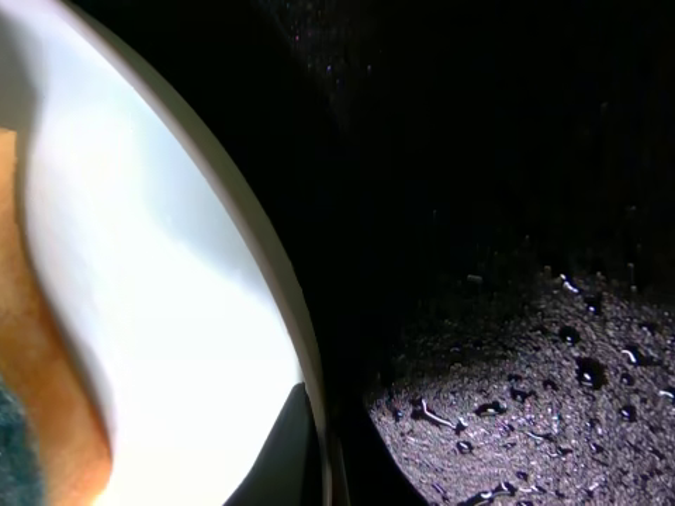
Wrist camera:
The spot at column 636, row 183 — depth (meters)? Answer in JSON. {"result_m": 0.069}
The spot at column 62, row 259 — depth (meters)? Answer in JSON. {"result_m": 0.104}
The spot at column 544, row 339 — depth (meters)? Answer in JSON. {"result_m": 0.083}
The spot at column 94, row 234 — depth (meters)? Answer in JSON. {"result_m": 0.099}
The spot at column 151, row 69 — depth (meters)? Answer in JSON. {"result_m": 0.083}
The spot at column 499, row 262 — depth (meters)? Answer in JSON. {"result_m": 0.080}
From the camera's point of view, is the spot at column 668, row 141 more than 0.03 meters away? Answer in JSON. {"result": true}
